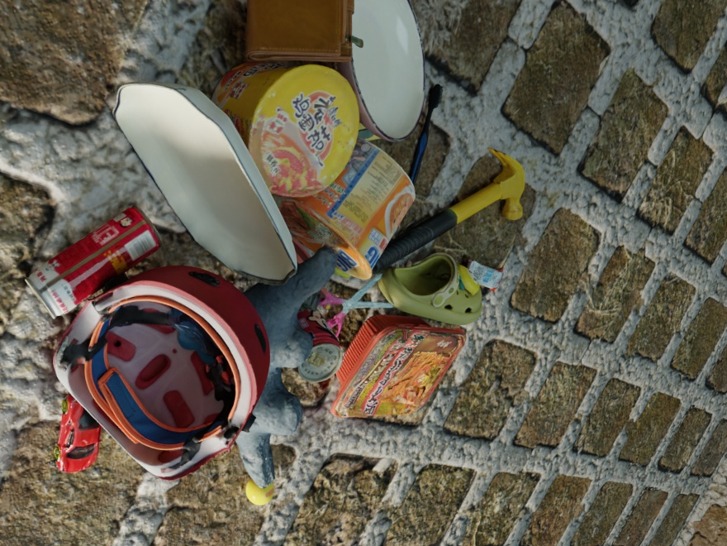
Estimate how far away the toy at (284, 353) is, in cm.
90.4
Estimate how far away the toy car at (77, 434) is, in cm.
85.7
